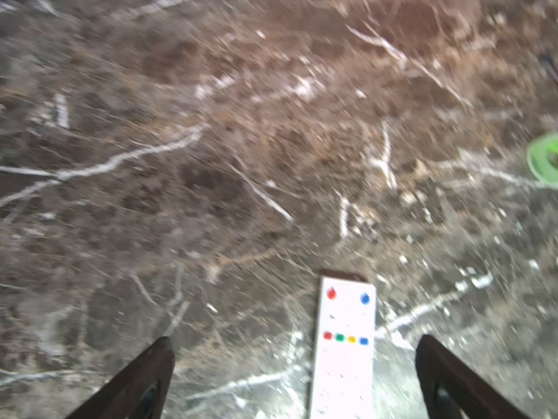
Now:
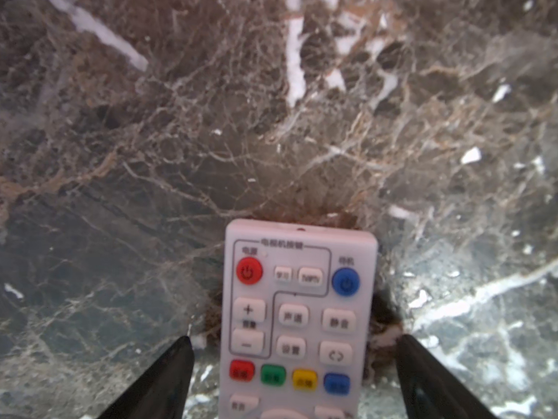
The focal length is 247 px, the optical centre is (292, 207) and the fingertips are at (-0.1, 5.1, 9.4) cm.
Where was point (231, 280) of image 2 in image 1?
[325, 297]
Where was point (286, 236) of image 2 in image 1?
[344, 282]
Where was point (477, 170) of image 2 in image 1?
[406, 264]
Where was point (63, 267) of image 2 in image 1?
[240, 296]
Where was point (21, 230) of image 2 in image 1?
[224, 278]
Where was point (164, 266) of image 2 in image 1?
[287, 297]
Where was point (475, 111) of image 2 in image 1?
[402, 244]
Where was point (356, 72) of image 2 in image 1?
[364, 228]
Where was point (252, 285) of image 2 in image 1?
[332, 299]
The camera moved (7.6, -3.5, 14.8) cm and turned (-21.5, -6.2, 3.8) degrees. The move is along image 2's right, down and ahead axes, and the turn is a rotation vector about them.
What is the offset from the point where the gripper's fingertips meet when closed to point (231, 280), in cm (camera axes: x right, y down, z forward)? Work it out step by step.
In image 1: (325, 297)
Lens distortion: small
Without the rotation = (325, 297) rotated by (21.5, 6.2, -3.8) degrees = (353, 198)
Shift in x = 353 - 231 = 122 px
Pixels from centre = 353 - 292 = 61 px
Depth = (focal length * move right - pixels from centre * move ahead) / shift = (247 * 7.6 - 61 * 14.8) / 122 = (1877.2 - 902.8) / 122 = 974.4 / 122 = 8.0 cm
Right of the camera ≈ -2.0 cm
Down from the camera ≈ 2.2 cm
From the fingertips = (right, down, depth) - fingertips = (-2.0, 2.2, 8.0) - (-0.1, 5.1, 9.4) = (-1.9, -2.9, -1.4) cm
Between the fingers? no
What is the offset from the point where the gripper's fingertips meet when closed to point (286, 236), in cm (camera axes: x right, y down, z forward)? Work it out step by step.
In image 1: (344, 282)
Lens distortion: small
Without the rotation = (344, 282) rotated by (21.5, 6.2, -3.8) degrees = (372, 183)
Shift in x = 372 - 286 = 86 px
Pixels from centre = 372 - 292 = 80 px
Depth = (focal length * move right - pixels from centre * move ahead) / shift = (247 * 7.6 - 80 * 14.8) / 86 = (1877.2 - 1184) / 86 = 693.2 / 86 = 8.1 cm
Right of the camera = (x - centre x) * depth / focal length = (286 - 292) * 8.1 / 247 = -0.2 cm
Down from the camera = (y - centre y) * depth / focal length = (236 - 207) * 8.1 / 247 = 1.0 cm
From the fingertips = (right, down, depth) - fingertips = (-0.2, 1.0, 8.1) - (-0.1, 5.1, 9.4) = (-0.1, -4.1, -1.3) cm
Between the fingers? no
